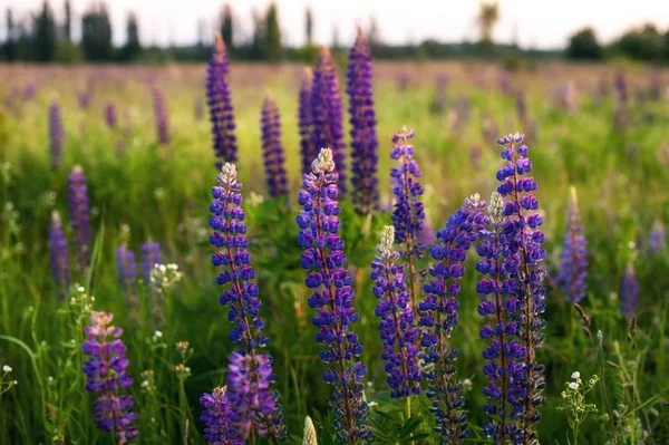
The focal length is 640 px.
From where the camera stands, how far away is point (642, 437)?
2.22 m

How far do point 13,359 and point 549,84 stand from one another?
52.6ft

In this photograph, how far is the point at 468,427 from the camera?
6.46ft

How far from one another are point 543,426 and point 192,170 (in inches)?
175

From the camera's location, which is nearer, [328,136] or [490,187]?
[328,136]

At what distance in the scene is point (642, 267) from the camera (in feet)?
13.3

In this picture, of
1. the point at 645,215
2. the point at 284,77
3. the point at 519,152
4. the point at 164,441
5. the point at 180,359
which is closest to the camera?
the point at 519,152

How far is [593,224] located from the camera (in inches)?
198

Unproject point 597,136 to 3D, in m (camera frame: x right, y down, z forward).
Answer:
(3.52, -1.15, 8.62)

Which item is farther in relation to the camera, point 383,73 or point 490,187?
point 383,73

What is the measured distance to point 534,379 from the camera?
1784 millimetres

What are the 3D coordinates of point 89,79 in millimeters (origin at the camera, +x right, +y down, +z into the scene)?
(-6092, -3552, 16031)

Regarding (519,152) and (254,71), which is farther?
(254,71)

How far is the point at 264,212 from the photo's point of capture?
297 centimetres

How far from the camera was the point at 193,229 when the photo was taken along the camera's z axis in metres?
5.01

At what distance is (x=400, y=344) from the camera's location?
1.93 m

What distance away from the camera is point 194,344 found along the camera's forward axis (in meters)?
2.90

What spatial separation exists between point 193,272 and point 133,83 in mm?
12795

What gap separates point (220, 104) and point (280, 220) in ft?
2.62

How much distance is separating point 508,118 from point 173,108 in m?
5.52

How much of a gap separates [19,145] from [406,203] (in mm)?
5522

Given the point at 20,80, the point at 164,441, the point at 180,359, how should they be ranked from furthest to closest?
the point at 20,80 > the point at 180,359 > the point at 164,441

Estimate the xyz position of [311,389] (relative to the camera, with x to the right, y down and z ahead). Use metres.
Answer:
(-0.10, 0.74, 2.85)
